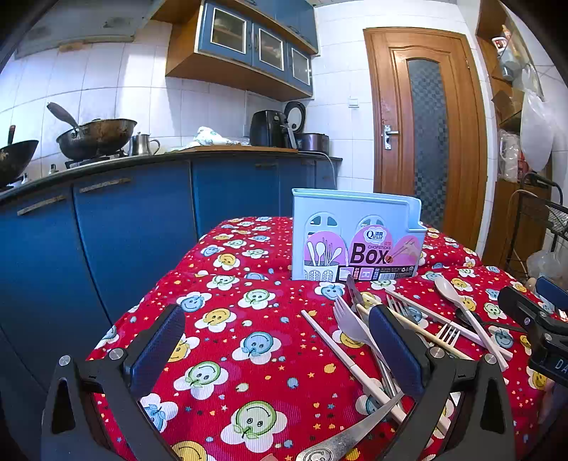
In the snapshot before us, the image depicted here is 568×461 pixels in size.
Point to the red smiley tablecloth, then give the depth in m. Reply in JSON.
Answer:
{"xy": [249, 319], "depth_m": 0.206}

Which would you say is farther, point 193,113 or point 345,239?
point 193,113

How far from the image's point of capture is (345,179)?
62.38 inches

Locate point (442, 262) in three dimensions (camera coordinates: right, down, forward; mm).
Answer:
(297, 35, 319)

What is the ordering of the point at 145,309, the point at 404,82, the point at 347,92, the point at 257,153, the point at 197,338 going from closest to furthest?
the point at 197,338 < the point at 145,309 < the point at 257,153 < the point at 404,82 < the point at 347,92

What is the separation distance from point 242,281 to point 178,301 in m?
0.086

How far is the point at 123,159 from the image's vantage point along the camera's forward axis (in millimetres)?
437

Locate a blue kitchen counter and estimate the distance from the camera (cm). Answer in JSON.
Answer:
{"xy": [141, 212], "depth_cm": 52.6}

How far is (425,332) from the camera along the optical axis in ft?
0.510

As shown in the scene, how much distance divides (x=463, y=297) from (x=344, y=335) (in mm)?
177

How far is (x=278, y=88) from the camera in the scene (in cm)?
127.4

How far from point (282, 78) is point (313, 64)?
548 mm

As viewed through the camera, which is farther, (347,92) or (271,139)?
(347,92)

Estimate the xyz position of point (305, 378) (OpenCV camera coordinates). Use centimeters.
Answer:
(1.9, 10.0, 13.8)

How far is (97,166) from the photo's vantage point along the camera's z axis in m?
0.380

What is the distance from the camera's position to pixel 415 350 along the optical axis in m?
0.065

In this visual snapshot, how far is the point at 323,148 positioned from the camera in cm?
143.2

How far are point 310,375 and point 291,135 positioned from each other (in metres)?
1.288

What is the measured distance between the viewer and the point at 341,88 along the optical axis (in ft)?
4.390
